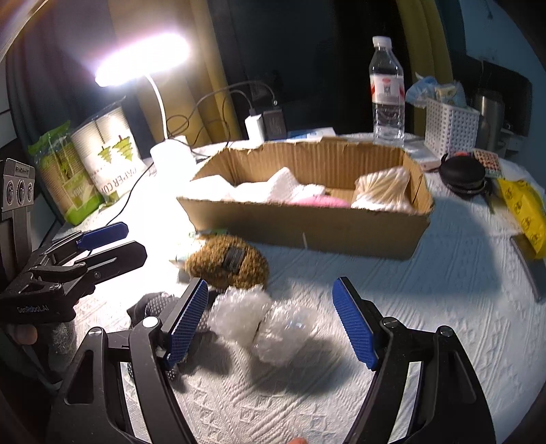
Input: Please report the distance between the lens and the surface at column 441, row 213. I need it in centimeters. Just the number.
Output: 20.6
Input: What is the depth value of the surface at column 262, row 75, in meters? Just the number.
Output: 0.682
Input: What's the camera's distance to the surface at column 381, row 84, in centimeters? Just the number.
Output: 24.8
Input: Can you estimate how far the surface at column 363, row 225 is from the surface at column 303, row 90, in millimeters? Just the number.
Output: 770
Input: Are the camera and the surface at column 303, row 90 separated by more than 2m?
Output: no
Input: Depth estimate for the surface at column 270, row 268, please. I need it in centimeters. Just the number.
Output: 20.9
